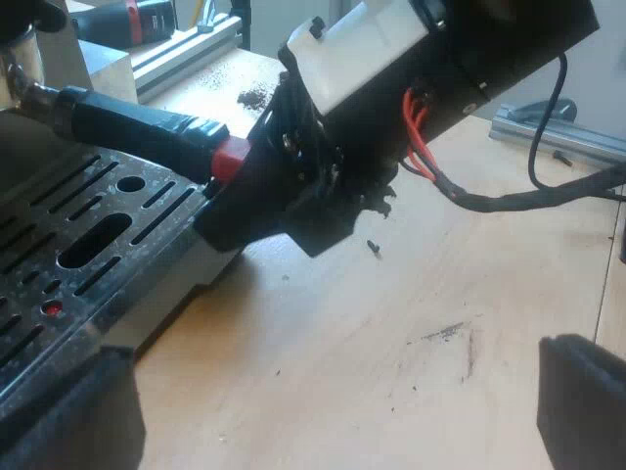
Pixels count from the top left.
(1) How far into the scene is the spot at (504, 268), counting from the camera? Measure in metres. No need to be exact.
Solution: roughly 0.46 m
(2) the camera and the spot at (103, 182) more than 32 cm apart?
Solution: yep
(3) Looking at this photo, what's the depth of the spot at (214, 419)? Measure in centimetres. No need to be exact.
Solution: roughly 34 cm
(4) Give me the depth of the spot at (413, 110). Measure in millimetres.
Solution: roughly 244 mm
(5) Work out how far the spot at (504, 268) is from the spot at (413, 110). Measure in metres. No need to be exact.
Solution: roughly 0.25 m
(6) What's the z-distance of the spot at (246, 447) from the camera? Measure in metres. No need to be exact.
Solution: roughly 0.33 m
